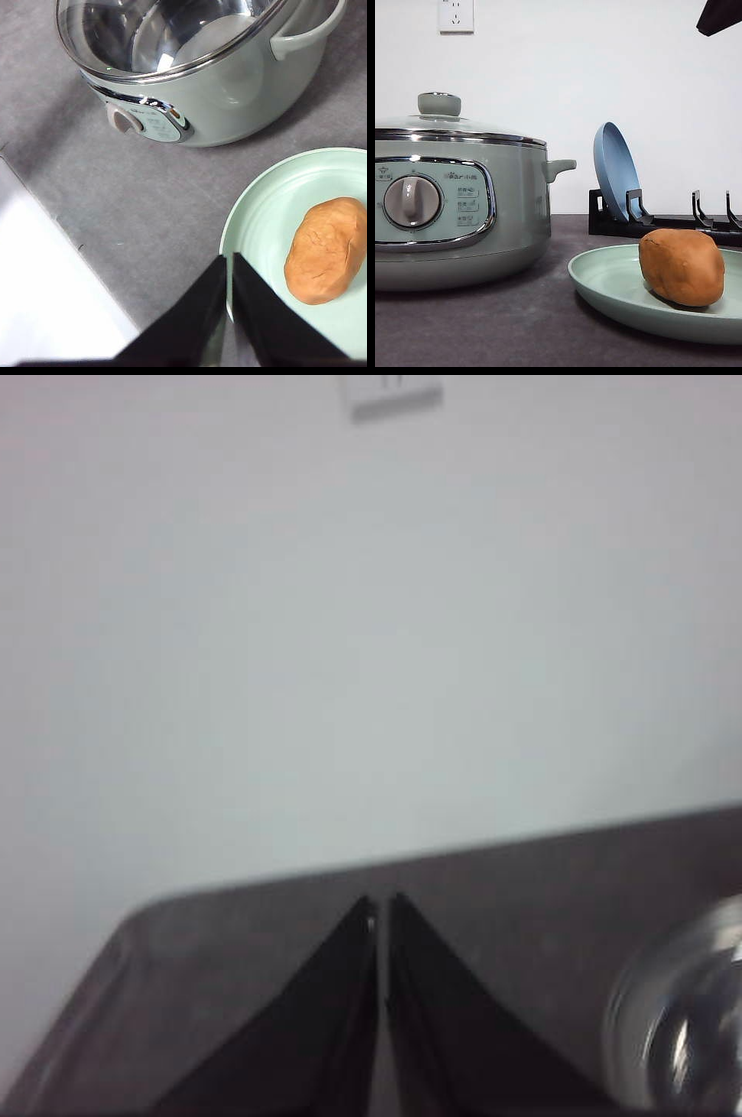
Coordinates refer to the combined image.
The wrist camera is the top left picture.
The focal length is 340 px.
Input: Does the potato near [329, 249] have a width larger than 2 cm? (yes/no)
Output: yes
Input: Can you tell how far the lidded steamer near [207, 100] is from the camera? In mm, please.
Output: approximately 287 mm
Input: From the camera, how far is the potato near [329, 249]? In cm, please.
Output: approximately 26.1 cm
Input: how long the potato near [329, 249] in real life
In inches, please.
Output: approximately 3.6 in
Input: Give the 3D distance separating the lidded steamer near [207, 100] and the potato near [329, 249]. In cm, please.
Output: approximately 15.3 cm
